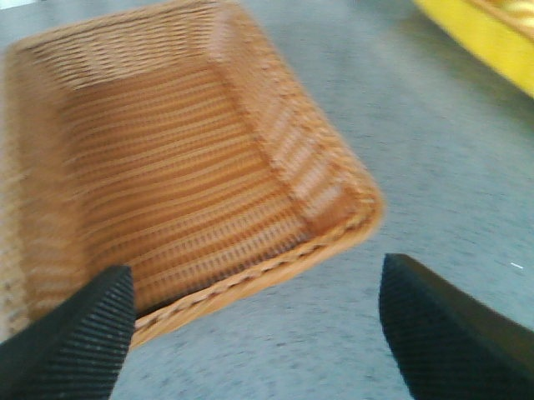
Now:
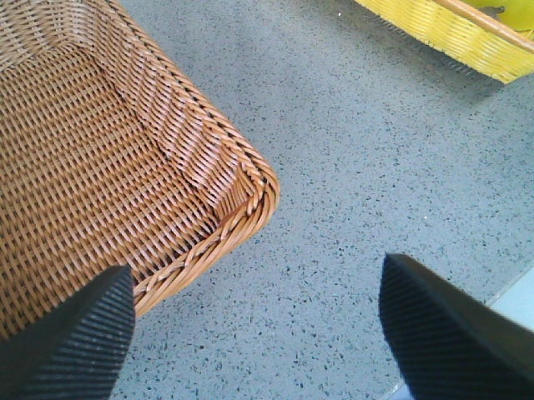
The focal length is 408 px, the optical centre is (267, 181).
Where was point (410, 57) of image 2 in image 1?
[522, 111]
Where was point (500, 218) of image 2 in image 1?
out of view
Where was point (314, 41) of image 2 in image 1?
[423, 83]
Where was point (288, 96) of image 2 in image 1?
[391, 130]
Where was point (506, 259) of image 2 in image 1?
out of view
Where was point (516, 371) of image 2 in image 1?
on the gripper
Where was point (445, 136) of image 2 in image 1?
out of view
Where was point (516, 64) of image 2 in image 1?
out of view
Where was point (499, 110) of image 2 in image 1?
out of view
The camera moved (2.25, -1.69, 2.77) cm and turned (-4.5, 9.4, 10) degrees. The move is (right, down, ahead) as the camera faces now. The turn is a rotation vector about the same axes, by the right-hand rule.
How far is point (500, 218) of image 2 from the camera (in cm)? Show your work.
In image 1: out of view, so can't triangulate
Estimated depth ≈ 31.3 cm
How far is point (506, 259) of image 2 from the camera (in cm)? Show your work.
In image 1: out of view, so can't triangulate
Estimated depth ≈ 29.6 cm
